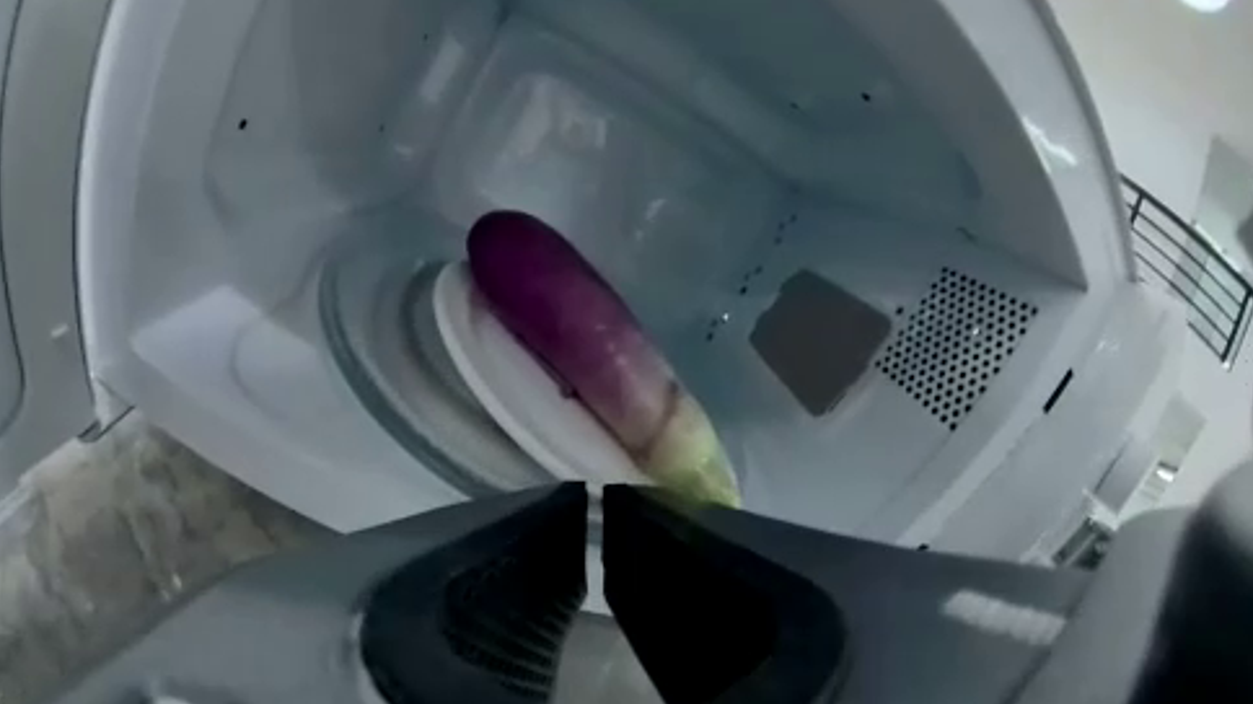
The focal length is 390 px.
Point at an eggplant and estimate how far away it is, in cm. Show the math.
Pixel: (557, 304)
Endpoints: (573, 395), (641, 331)
Span in the image = sqrt((641 - 573)**2 + (395 - 331)**2) = 93 px
Real span ~ 3.6 cm
Distance from the camera = focal length * real span / span in the image = 390 * 3.6 / 93 = 15.1 cm
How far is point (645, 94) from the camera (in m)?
0.283
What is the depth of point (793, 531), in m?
0.070
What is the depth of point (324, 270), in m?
0.150
